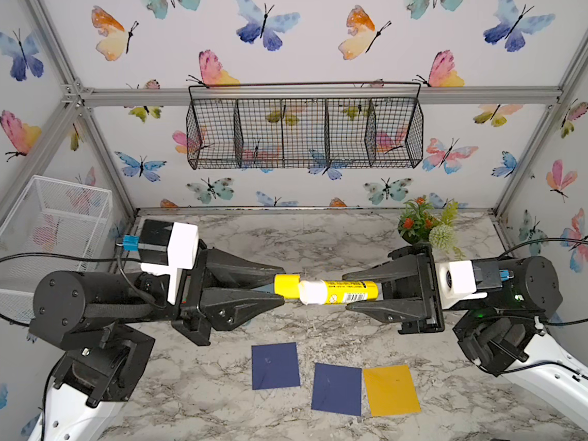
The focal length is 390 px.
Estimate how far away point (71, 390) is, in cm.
40.8
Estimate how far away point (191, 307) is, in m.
0.37
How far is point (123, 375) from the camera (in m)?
0.42
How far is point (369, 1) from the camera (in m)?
0.82
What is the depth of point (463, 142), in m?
1.09
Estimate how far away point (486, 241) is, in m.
1.17
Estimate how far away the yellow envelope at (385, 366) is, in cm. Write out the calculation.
Edge pixels: (362, 368), (408, 365)
Real size ≈ 10.7 cm
Size in the image = √((408 − 362)² + (368 − 365)²) = 46 px
Depth = focal length × real size ÷ size in the image = 390 × 10.7 ÷ 46 = 90.7 cm
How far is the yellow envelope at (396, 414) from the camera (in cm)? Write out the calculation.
Edge pixels: (372, 417), (420, 412)
Real size ≈ 10.8 cm
Size in the image = √((420 − 372)² + (417 − 412)²) = 48 px
Depth = focal length × real size ÷ size in the image = 390 × 10.8 ÷ 48 = 87.8 cm
